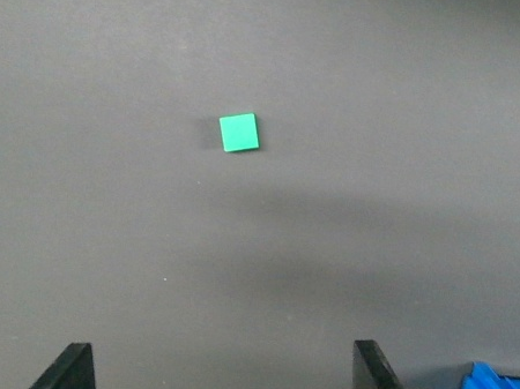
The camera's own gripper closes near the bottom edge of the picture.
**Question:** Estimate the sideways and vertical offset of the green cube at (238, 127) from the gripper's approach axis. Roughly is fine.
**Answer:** 0.01 m to the left; 0.11 m up

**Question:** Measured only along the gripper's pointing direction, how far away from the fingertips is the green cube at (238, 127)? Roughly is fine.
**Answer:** 0.33 m

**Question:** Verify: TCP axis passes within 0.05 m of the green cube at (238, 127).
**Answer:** no

